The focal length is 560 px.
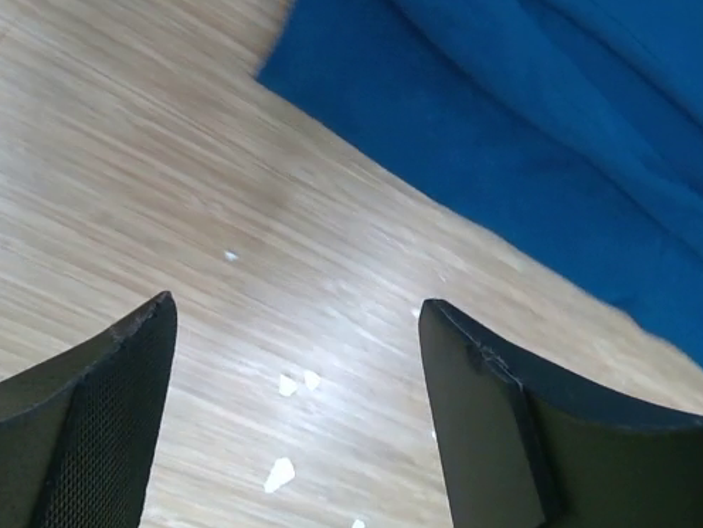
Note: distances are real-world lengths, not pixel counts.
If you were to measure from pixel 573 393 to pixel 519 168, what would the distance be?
0.527 feet

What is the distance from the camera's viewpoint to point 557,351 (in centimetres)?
26.1

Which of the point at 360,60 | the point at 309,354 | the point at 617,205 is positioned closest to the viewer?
the point at 360,60

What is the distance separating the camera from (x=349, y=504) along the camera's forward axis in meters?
0.251

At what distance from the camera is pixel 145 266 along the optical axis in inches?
7.88

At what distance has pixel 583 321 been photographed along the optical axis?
0.855ft

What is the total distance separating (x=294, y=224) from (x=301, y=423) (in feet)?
0.276

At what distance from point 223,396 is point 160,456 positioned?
35 mm

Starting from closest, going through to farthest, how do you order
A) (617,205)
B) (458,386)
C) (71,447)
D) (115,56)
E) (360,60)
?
1. (71,447)
2. (458,386)
3. (115,56)
4. (360,60)
5. (617,205)

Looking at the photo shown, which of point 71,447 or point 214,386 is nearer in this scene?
point 71,447

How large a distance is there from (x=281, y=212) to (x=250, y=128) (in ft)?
0.109

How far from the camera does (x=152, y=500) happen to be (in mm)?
224

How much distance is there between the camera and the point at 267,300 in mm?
217

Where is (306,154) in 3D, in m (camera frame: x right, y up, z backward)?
(-0.017, 0.041, -0.207)

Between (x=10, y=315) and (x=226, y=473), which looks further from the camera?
(x=226, y=473)

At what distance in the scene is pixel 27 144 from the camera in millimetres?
179

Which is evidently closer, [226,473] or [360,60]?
[360,60]

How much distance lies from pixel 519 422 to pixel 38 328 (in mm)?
177

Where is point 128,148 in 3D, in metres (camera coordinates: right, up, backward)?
(-0.078, 0.040, -0.189)

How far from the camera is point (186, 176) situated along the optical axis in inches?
7.74

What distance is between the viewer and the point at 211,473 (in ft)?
0.750

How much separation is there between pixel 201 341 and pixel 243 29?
0.116 metres

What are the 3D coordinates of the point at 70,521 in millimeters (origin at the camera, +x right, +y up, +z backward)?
(-42, -38, -80)
